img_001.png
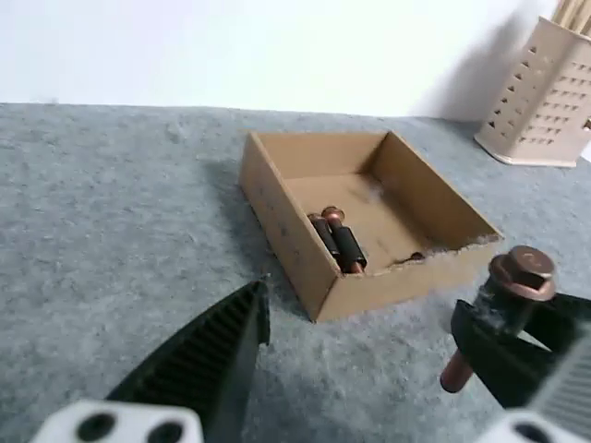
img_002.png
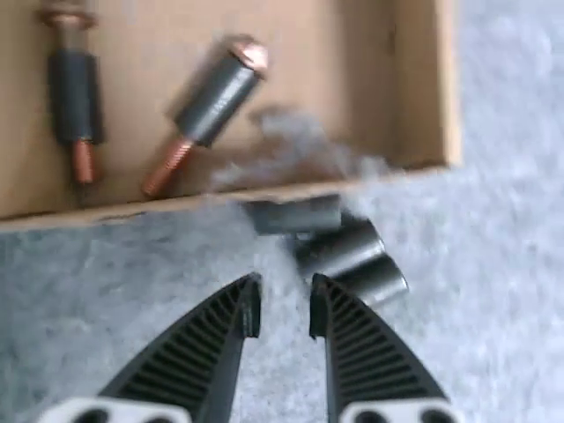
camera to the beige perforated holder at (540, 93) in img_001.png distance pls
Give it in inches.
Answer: 20.0 inches
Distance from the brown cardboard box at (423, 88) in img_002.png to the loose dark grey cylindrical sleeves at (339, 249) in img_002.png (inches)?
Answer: 2.8 inches
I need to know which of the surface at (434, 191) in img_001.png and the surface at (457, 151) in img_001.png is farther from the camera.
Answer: The surface at (457, 151) in img_001.png
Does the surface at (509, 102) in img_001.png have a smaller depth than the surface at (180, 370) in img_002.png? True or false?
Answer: False
